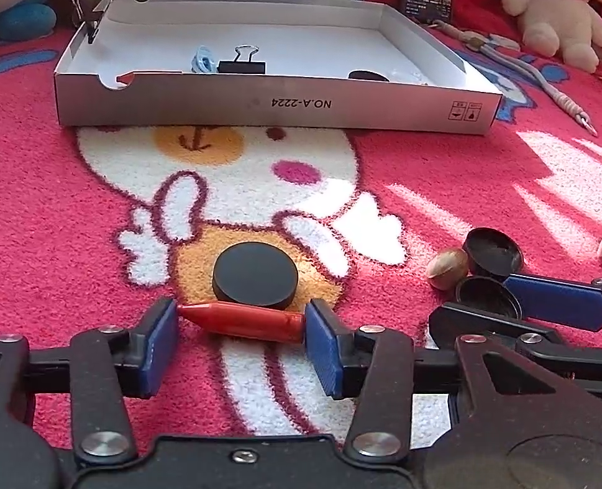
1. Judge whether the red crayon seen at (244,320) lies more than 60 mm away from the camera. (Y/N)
Y.
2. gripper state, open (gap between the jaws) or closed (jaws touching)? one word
Open
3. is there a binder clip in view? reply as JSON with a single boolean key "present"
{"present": true}
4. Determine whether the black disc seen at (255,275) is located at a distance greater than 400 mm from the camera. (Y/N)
N.
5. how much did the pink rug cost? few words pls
Can't tell from a photo.
